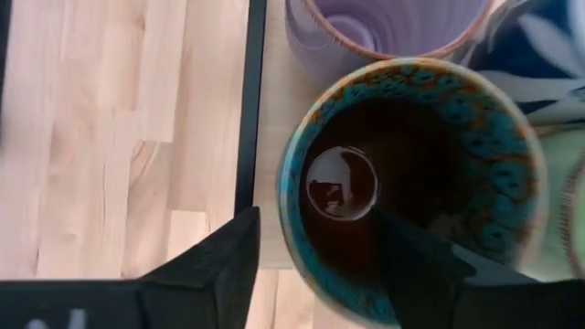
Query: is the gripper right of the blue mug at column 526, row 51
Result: Nope
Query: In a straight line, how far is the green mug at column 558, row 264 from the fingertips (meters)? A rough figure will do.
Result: 0.11 m
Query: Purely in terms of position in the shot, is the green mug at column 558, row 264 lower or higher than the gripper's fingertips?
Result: Lower
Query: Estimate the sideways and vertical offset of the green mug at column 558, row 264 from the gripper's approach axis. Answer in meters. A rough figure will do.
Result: Right: 0.11 m and down: 0.03 m
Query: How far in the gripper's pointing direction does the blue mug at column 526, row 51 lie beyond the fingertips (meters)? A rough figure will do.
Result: 0.05 m
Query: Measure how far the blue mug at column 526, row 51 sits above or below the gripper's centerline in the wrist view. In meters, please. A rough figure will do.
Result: Up: 0.06 m
